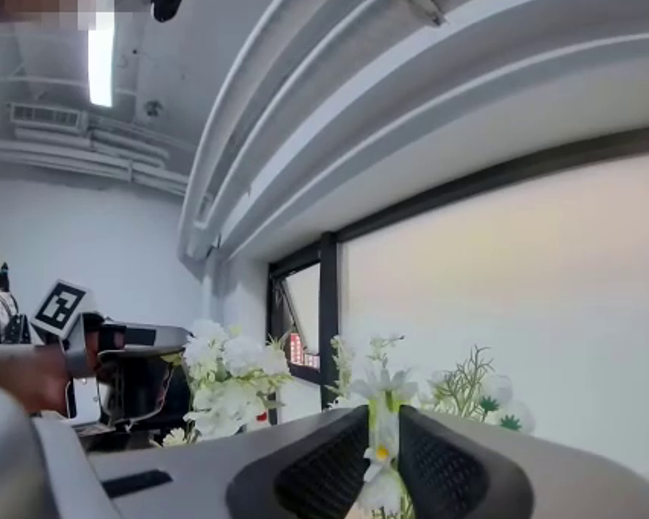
does the spot at x=239, y=244 sit closer to the lens than the spot at x=593, y=299 does no
does the spot at x=509, y=197 sit closer to the lens than the spot at x=314, y=254 does yes
does the spot at x=242, y=393 sit closer to the lens than the spot at x=366, y=224 does yes
Is the spot at x=421, y=105 more than 200 centimetres from where the picture was taken? no
Estimate, in the real 3D scene, the distance from the spot at x=314, y=254 to the spot at x=366, y=224. 44.5 centimetres
Distance, the spot at x=509, y=197 to the spot at x=421, y=105? 44.5 centimetres
Could you tell me how far apart the spot at x=593, y=299 and the spot at x=239, y=244 really are? 218.5 centimetres
